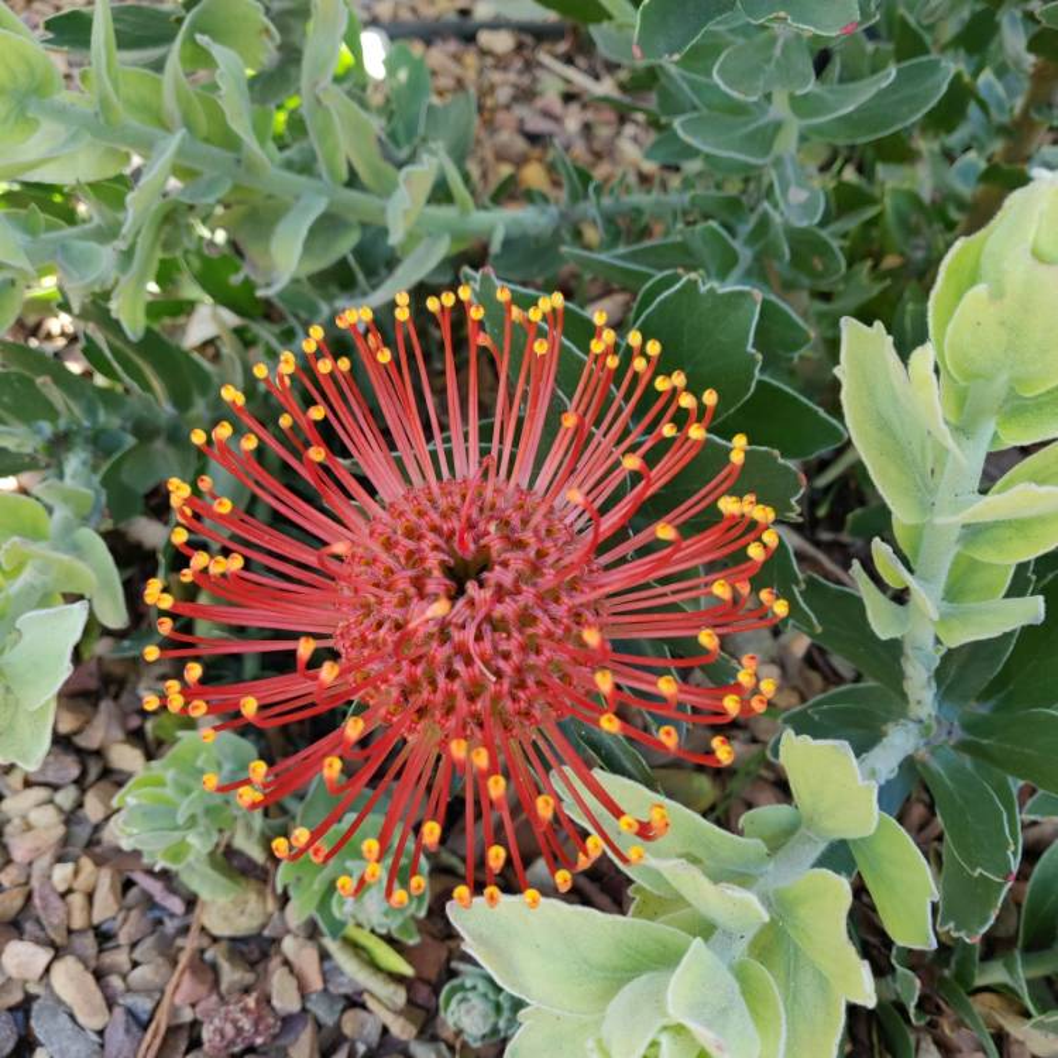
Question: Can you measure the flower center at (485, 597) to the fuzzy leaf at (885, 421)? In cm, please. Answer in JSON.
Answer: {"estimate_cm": 7.2}

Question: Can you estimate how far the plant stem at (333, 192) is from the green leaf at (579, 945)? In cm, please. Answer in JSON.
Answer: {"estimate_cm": 17.6}

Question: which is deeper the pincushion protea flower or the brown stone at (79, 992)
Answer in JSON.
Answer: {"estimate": "brown stone"}

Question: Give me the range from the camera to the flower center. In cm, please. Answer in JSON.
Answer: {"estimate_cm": 30.9}

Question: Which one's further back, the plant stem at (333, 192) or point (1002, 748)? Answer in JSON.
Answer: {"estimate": "plant stem at (333, 192)"}

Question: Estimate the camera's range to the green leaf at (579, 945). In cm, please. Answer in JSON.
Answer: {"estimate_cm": 28.0}

